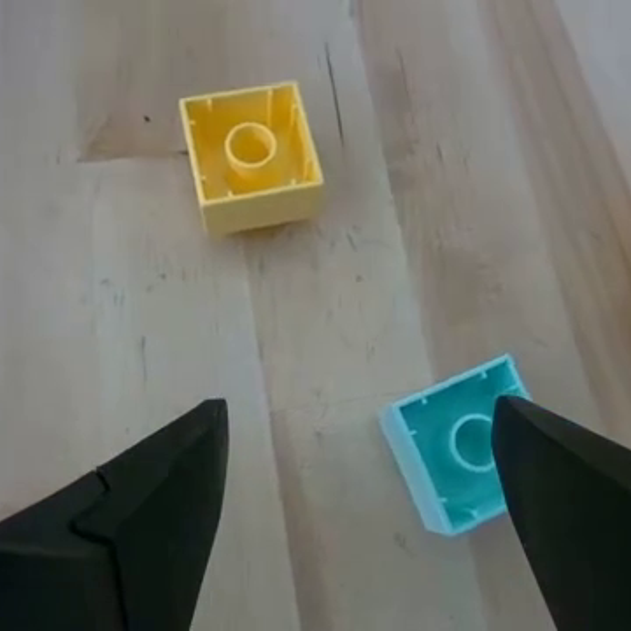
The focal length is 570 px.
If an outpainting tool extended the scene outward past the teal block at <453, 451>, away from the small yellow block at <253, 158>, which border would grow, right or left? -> right
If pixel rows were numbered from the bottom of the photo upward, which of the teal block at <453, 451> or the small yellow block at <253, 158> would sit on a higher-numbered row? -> the small yellow block
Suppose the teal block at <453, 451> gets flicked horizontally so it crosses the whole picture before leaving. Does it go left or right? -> left
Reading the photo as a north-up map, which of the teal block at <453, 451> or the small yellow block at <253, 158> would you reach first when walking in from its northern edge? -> the small yellow block
